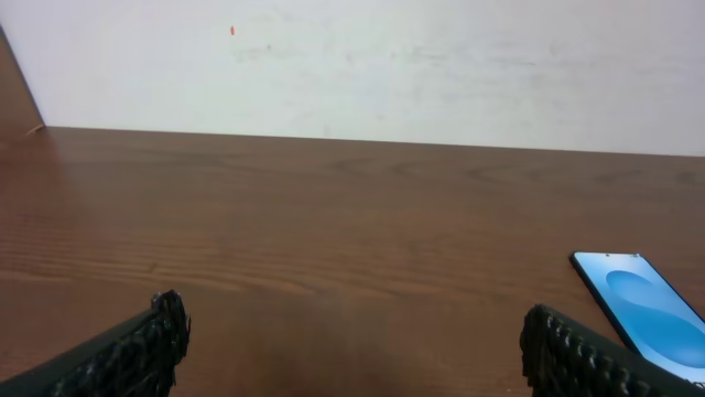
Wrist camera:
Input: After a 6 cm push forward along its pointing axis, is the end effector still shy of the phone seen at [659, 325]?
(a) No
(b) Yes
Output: b
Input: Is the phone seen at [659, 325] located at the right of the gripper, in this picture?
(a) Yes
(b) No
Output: a
